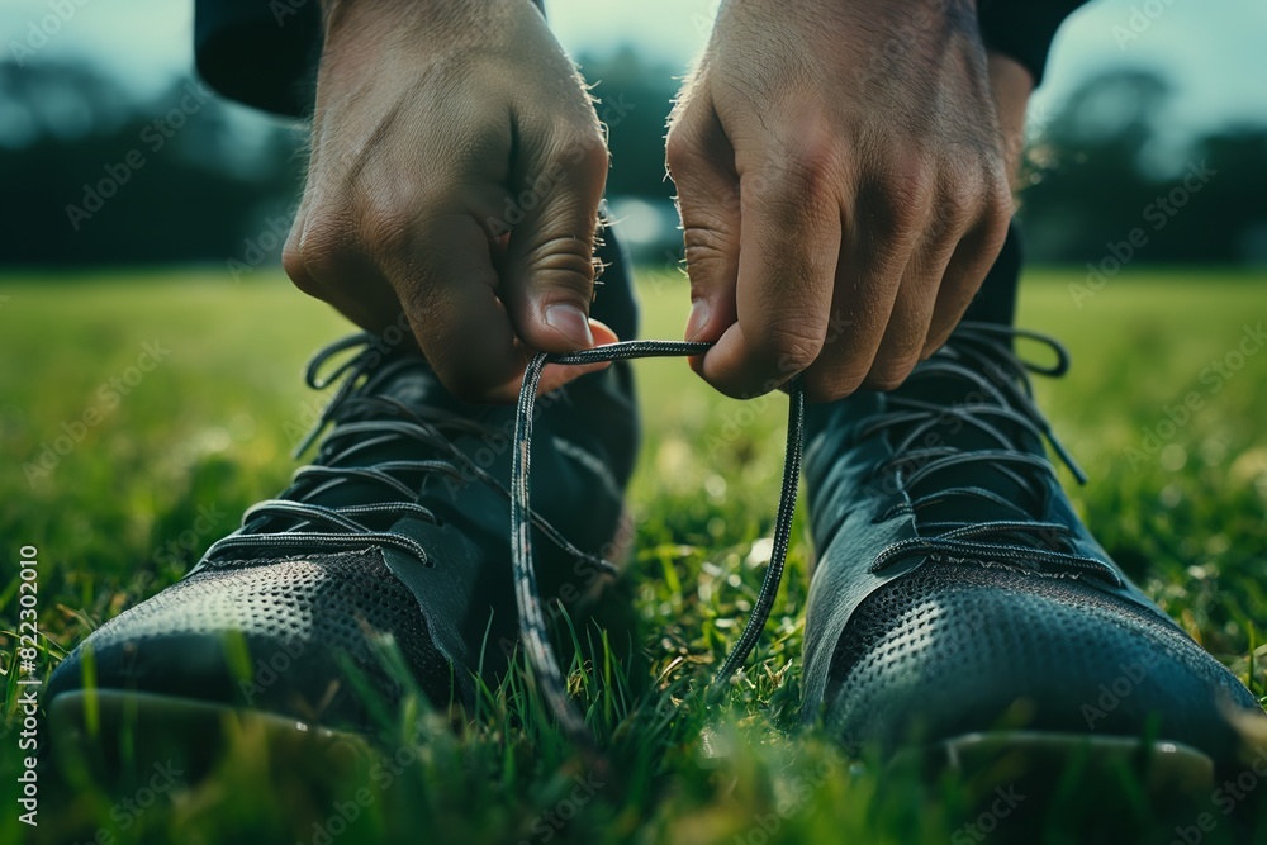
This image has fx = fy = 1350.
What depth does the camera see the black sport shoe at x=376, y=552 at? 33.3cm
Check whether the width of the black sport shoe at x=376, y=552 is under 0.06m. nope
